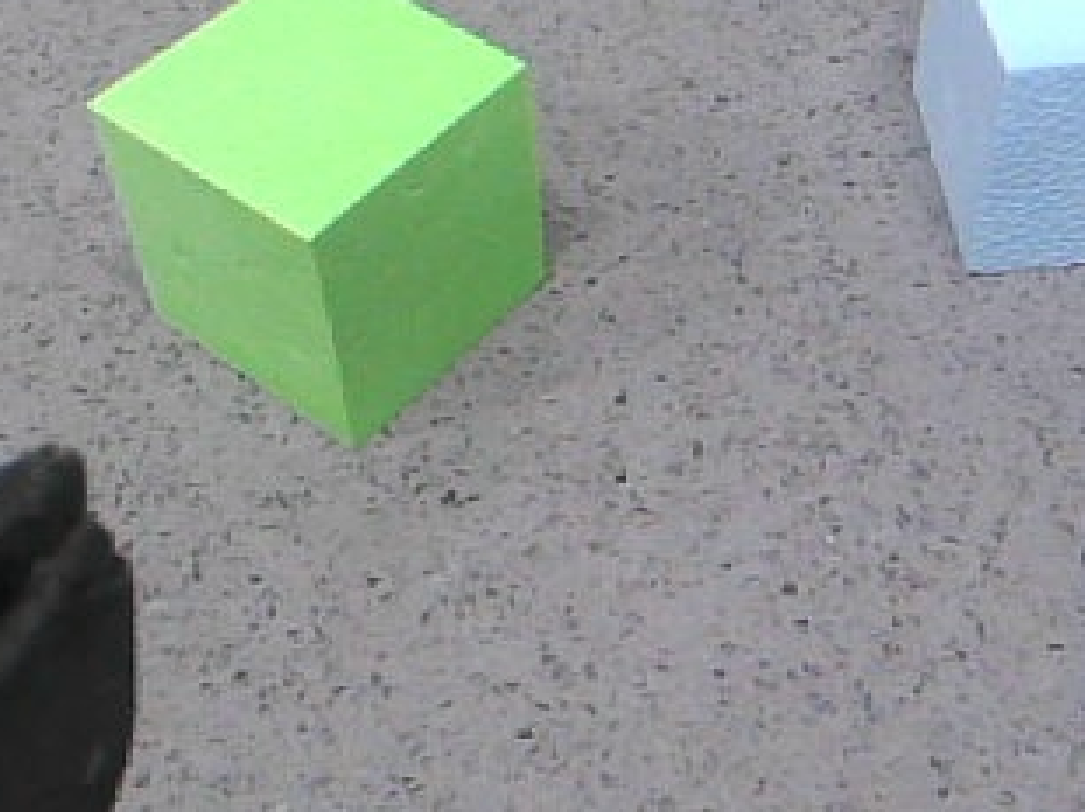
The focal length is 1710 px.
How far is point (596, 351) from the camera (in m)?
0.360
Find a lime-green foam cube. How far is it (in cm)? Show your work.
Position in the image: (323, 155)
Endpoints: (196, 30), (479, 336)
Apparent size = sqrt((479 - 196)**2 + (336 - 30)**2) = 417 px
True size ~ 8.4 cm
Depth = focal length * true size / apparent size = 1710 * 8.4 / 417 = 34.4 cm
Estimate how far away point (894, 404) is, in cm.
35.0
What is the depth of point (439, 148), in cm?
31.9
